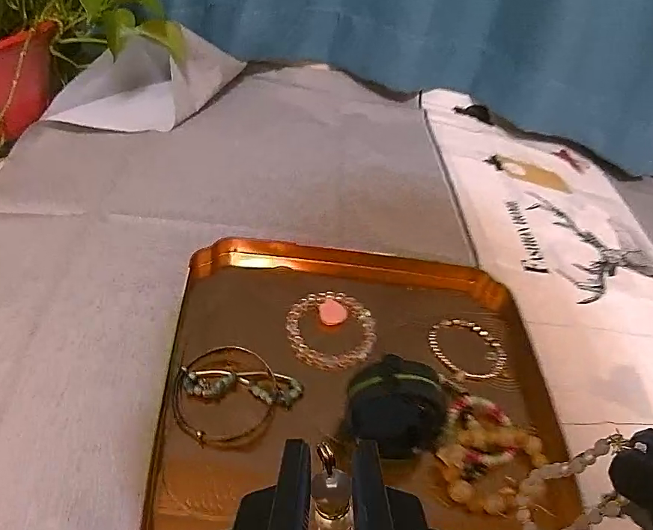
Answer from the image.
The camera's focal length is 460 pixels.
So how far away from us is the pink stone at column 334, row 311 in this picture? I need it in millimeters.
328 mm

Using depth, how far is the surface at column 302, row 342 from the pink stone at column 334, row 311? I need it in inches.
1.4 in

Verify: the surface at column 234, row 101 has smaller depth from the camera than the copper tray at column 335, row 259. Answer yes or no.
no

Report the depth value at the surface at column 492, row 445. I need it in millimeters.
258 mm

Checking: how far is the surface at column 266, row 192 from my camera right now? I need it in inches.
17.1 in

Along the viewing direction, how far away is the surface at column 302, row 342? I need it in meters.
0.306 m

